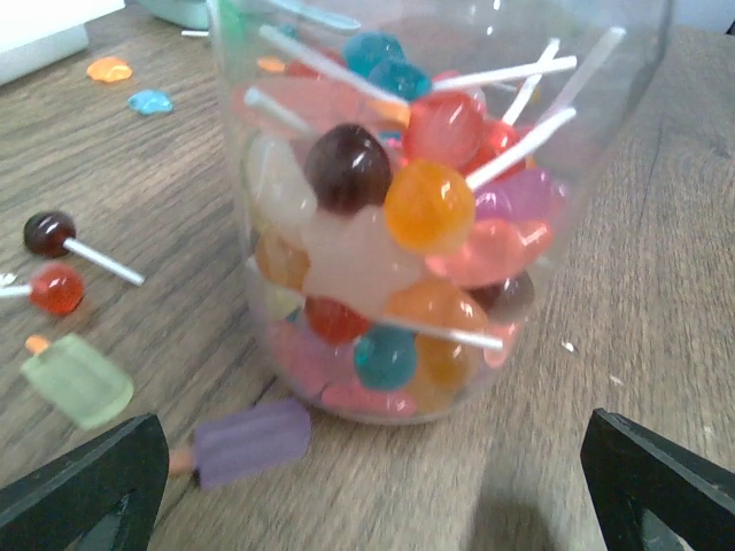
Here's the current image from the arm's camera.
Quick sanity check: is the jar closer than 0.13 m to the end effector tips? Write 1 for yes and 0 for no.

1

